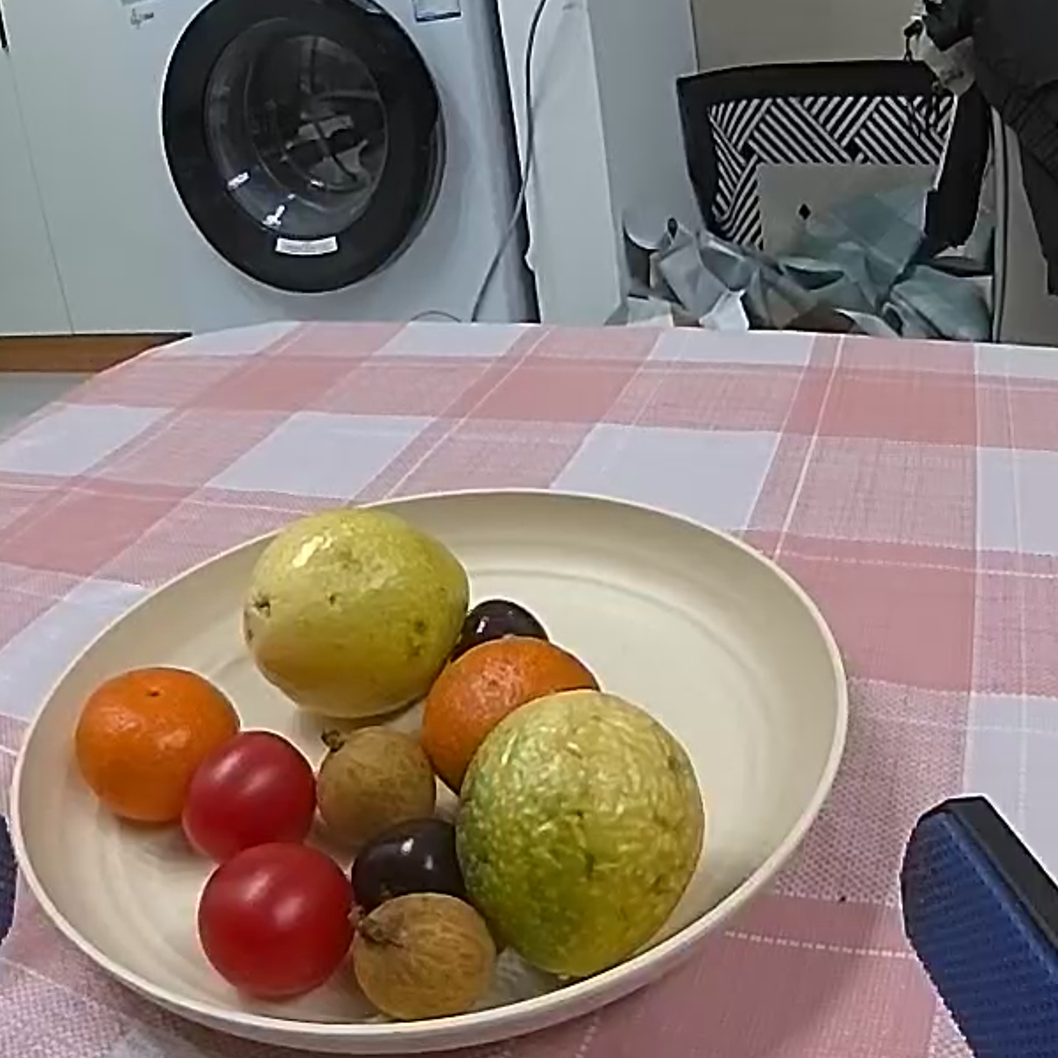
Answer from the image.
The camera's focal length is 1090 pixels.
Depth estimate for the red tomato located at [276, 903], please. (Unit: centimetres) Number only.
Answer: 19.3
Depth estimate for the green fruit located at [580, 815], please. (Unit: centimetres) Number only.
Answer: 18.2
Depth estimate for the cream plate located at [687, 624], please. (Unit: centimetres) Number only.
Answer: 28.7
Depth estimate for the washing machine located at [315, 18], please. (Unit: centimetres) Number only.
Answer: 140.9
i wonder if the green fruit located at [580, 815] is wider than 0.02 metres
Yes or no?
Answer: Yes.
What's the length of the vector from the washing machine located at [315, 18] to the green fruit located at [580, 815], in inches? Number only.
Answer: 57.3
